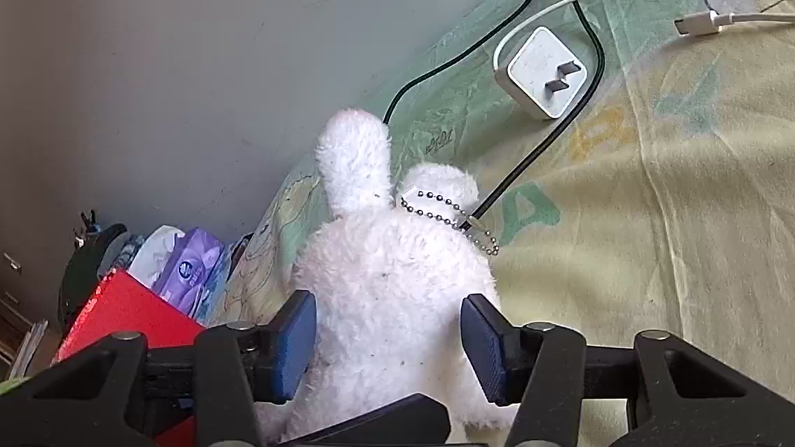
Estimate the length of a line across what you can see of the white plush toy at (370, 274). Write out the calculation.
True size ≈ 6.4 cm
Edge pixels: (292, 273), (492, 277)
Size in the image = √((492 - 292)² + (277 - 273)²) = 200 px
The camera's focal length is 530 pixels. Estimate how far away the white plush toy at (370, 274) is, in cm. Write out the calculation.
Distance = focal length · true size / size in the image = 530 · 6.4 / 200 = 17.0 cm
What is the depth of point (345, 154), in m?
0.200
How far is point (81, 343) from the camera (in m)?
0.229
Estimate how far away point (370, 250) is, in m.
0.164
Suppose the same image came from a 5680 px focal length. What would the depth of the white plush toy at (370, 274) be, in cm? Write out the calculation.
Distance = focal length · true size / size in the image = 5680 · 6.4 / 200 = 181.8 cm
